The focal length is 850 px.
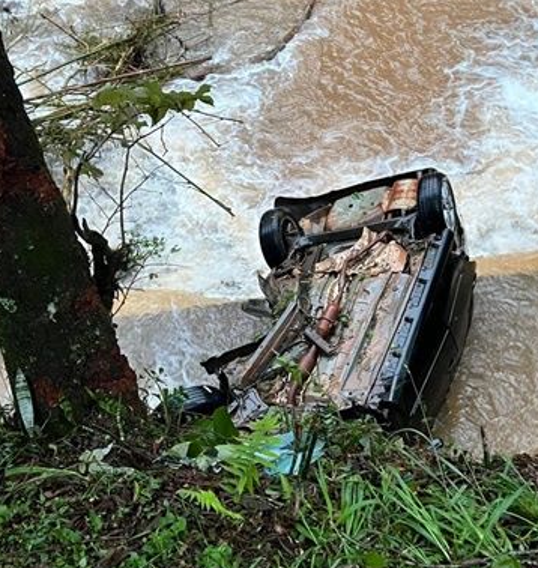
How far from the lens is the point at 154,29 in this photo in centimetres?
973

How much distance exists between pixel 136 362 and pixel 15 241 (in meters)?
4.34

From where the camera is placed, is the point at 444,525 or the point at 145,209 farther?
the point at 145,209

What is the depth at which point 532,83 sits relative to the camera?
9.87 meters

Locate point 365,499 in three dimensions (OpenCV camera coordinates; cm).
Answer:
(34, 76, 297)

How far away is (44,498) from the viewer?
9.84 feet

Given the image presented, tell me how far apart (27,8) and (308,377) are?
7.46 metres

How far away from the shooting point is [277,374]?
18.3 ft

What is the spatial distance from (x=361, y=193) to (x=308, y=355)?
1.86 m

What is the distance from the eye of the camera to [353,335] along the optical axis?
5.68 meters

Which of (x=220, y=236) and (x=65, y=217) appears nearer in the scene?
(x=65, y=217)

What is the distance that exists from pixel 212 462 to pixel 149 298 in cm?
482

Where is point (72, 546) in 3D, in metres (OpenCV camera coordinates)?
(-0.64, 0.86, 2.79)

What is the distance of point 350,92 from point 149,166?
2.50m

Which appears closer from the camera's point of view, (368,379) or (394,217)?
(368,379)

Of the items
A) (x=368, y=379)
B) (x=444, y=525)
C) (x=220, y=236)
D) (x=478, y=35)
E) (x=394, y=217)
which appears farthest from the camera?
(x=478, y=35)

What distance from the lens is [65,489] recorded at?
3033mm

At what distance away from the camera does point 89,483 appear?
9.96 ft

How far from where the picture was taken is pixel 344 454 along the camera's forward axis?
325cm

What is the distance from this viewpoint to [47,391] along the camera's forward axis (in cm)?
327

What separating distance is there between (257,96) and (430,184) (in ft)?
12.9

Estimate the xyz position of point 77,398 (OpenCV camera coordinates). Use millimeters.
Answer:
(-743, 447, 3312)

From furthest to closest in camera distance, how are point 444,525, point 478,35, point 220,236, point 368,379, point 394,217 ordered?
point 478,35 > point 220,236 > point 394,217 > point 368,379 > point 444,525
